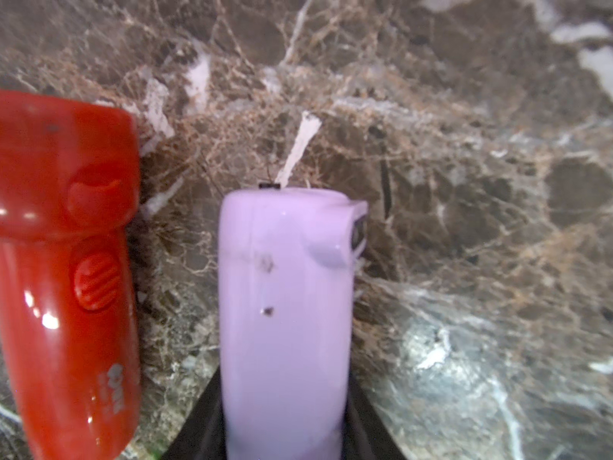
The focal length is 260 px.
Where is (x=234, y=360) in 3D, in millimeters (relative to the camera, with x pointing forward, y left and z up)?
(67, 19, -33)

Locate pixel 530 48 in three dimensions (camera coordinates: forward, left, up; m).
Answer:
(0.070, -0.056, 0.043)

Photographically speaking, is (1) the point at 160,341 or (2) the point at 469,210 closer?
(2) the point at 469,210

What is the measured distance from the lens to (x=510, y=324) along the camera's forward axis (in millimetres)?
85

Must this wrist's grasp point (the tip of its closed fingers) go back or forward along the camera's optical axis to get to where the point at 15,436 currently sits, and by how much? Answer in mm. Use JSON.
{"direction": "forward", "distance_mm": 40}

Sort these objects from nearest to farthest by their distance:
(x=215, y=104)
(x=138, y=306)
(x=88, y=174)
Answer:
1. (x=88, y=174)
2. (x=215, y=104)
3. (x=138, y=306)

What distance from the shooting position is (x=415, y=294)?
0.087m

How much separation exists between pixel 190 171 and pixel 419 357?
3.92 inches

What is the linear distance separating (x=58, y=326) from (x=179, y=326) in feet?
0.134

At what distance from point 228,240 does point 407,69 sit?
0.216 feet

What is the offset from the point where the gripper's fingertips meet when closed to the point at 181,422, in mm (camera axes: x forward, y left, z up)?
(19, 49, -33)

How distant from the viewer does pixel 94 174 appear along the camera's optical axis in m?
0.062

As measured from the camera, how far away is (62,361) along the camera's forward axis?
71mm

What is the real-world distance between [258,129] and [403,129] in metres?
0.044

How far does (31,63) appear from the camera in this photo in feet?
0.285

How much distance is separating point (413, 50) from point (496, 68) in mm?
21

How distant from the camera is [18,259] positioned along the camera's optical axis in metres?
0.062

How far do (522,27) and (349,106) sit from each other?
44mm

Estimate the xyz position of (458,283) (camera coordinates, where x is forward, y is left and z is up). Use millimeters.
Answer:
(85, -47, -16)

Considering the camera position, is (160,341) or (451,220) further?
(160,341)

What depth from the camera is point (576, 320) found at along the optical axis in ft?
0.272

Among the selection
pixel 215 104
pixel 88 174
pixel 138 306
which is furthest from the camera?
pixel 138 306

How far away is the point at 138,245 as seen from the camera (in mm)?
97

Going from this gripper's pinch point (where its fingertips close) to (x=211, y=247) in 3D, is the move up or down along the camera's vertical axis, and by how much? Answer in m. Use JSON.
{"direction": "up", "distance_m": 0.044}

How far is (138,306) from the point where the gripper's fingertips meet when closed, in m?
0.066

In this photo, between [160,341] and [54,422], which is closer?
[54,422]

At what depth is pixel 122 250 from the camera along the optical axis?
78 millimetres
